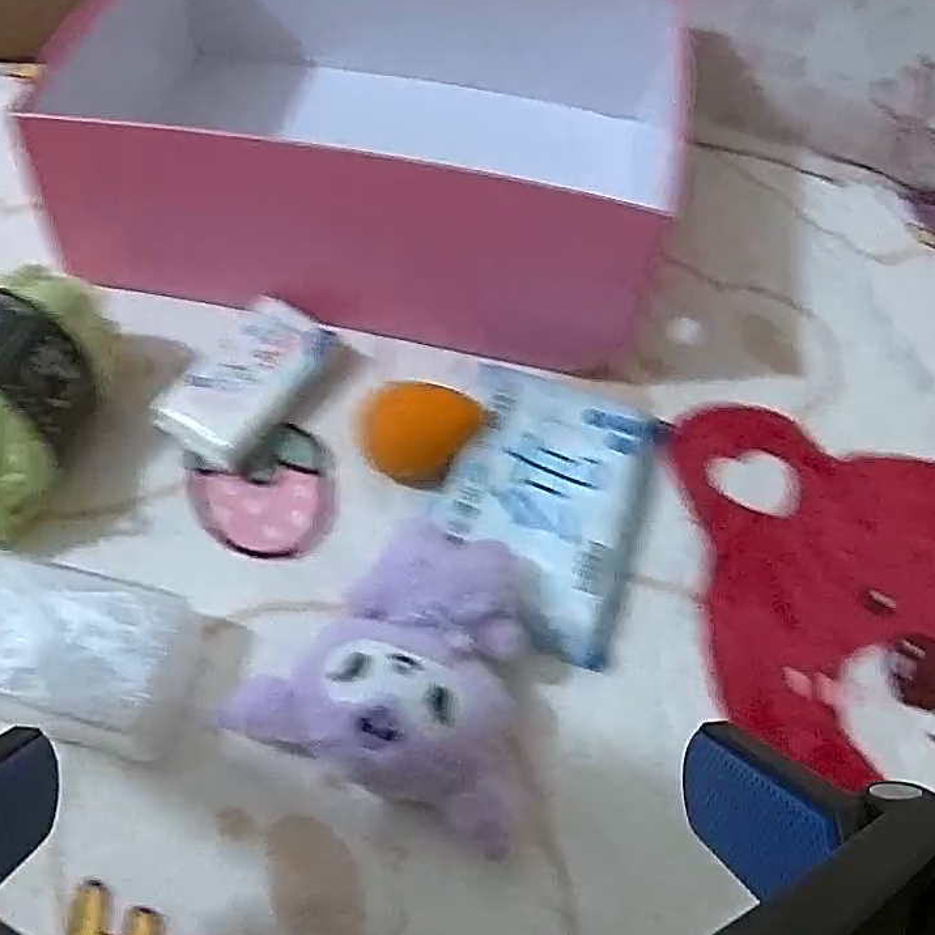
[request] If one arm comes in from the left edge of the photo and another from the right, which arm is farther from the small tissue pack @ column 247, row 389, left or right?
[reply] Right
[request] Which side of the small tissue pack @ column 247, row 389, left or right, should a spoon go if it must sit between the small tissue pack @ column 247, row 389 and the orange sponge @ column 419, row 425 in the picture?
[reply] Right
[request] Which side of the blue-and-white wipes pack @ column 548, row 497, left or right in the camera view, faces away from the purple plush toy @ column 385, row 693?
[reply] Right
[request] In a NumPy image array indexed as img[row, col] with row 0 at the top, is the row index of the purple plush toy @ column 385, row 693 smaller than that of the blue-and-white wipes pack @ column 548, row 497?
[reply] No
[request] With image rows numbered from the top starting at zero, is the row number of the purple plush toy @ column 385, row 693 smaller than that of the small tissue pack @ column 247, row 389?
[reply] No
